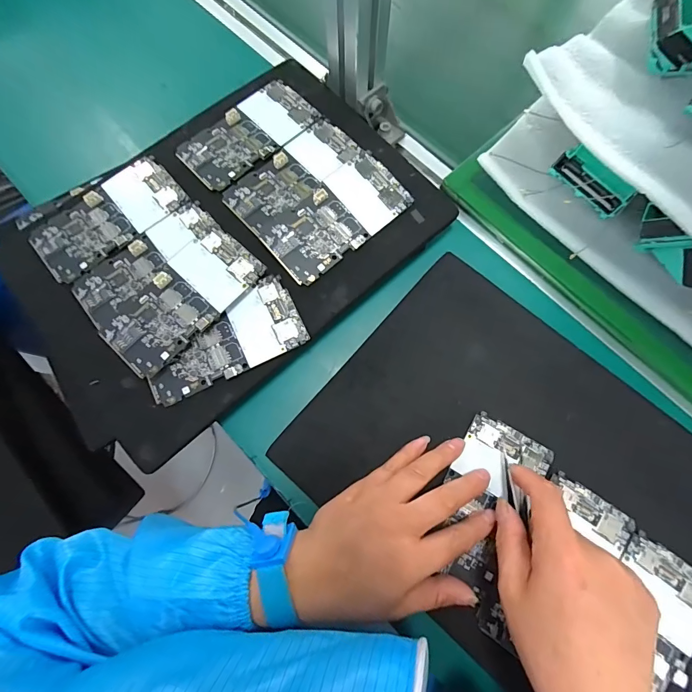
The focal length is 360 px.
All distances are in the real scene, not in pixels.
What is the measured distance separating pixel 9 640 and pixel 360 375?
0.917 ft

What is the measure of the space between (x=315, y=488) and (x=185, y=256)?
222 mm

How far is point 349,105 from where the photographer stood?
1.190 feet

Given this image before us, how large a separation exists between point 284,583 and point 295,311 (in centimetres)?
20.0

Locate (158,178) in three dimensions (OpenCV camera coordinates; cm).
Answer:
(-17.3, -15.5, 33.6)

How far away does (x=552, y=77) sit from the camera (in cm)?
28.1

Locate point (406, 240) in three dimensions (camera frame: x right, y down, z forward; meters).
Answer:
(0.054, -0.094, 0.325)

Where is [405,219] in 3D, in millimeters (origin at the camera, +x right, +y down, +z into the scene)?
(54, -114, 329)

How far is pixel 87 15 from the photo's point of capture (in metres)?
0.538

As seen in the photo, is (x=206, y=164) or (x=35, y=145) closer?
(x=206, y=164)

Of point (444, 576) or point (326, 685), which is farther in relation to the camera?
point (444, 576)

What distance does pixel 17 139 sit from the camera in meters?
0.443

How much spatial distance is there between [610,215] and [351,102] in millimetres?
265

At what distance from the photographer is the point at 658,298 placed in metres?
0.323

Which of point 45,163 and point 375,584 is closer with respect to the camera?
point 375,584

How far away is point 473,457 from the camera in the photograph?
0.293 m

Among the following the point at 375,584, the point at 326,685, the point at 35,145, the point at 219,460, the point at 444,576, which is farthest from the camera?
the point at 219,460

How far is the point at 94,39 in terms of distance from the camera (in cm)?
54.6

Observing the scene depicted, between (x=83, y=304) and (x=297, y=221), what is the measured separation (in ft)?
0.635

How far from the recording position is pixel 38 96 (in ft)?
1.609

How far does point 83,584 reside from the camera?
0.261 m

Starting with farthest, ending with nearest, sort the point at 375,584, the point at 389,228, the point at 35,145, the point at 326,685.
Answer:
1. the point at 35,145
2. the point at 389,228
3. the point at 375,584
4. the point at 326,685

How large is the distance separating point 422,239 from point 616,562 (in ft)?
0.870
